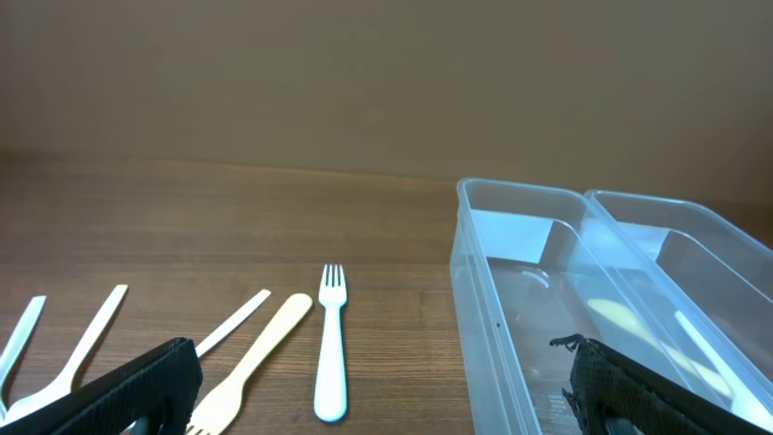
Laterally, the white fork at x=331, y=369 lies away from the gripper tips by 4.2 centimeters left.
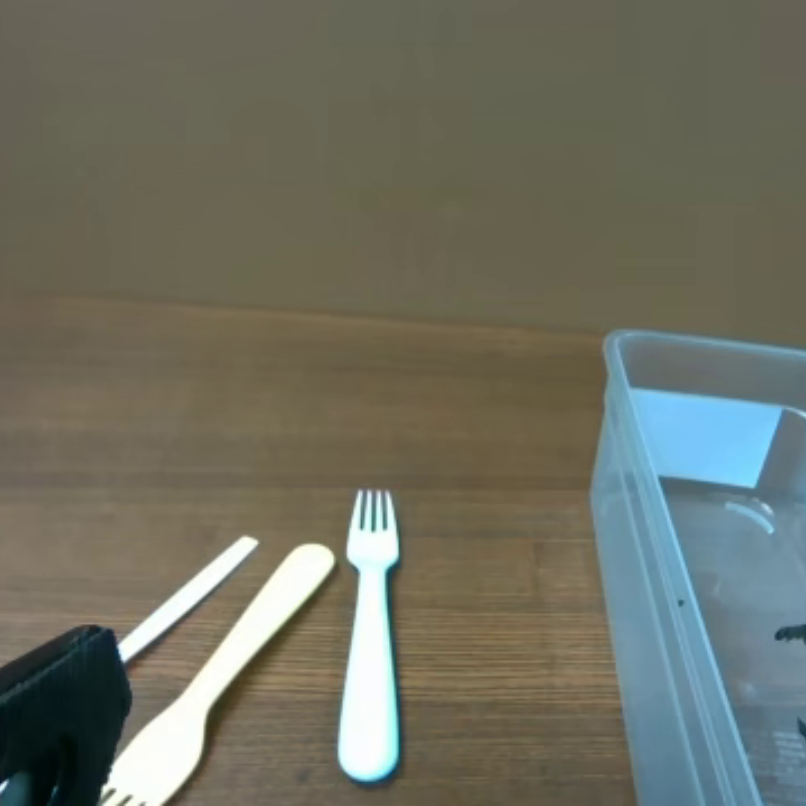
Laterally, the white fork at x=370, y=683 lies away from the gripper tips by 4.2 centimeters left.
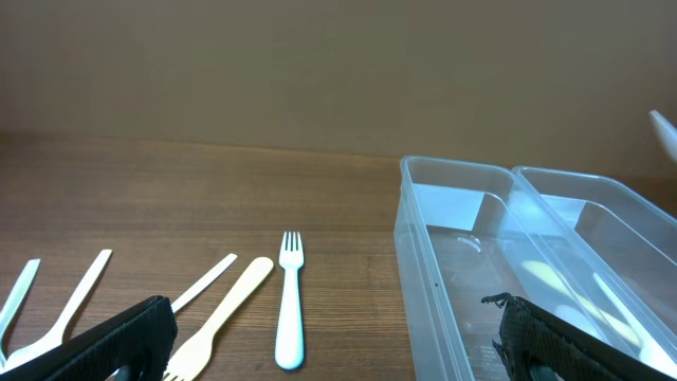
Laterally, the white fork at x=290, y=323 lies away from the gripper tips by 4.2 centimeters left.
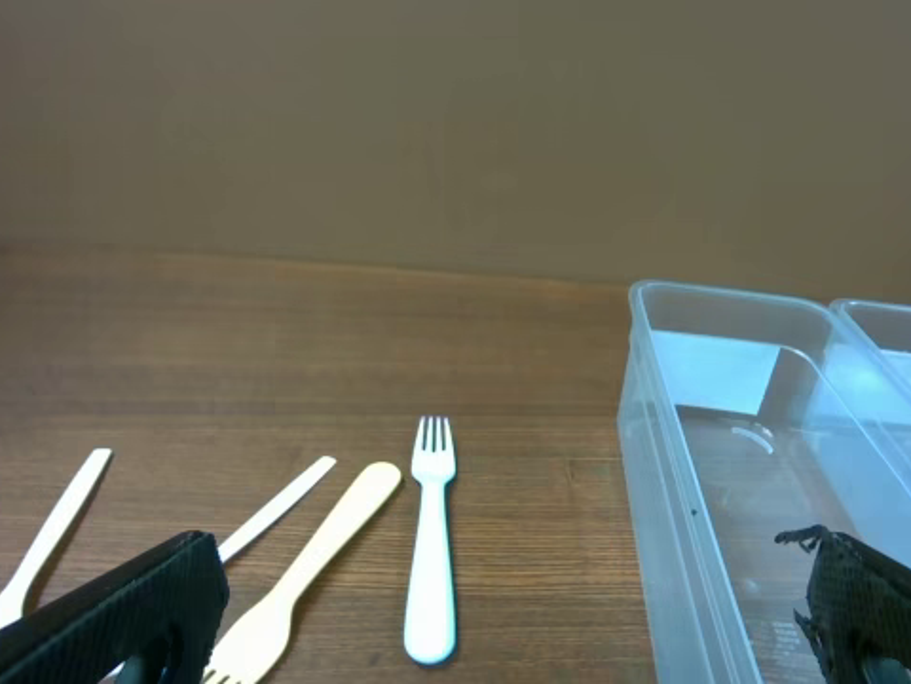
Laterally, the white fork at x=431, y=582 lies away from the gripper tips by 4.1 centimeters left.
